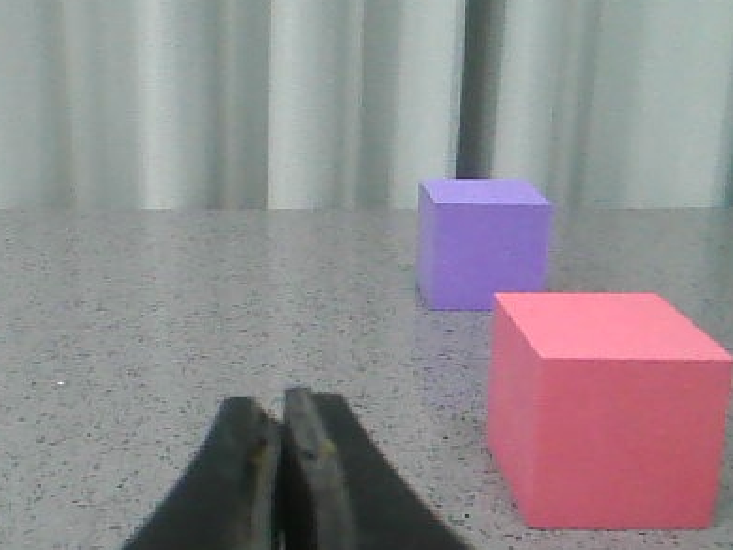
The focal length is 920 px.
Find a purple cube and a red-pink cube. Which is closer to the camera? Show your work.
Purple cube: pixel (485, 226), depth ≈ 48.0 cm
Red-pink cube: pixel (609, 387), depth ≈ 28.7 cm
Comparison: 28.7 < 48.0
Closer to the camera: red-pink cube
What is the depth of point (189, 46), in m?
0.692
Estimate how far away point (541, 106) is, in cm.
70.8
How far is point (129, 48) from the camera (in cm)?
69.4
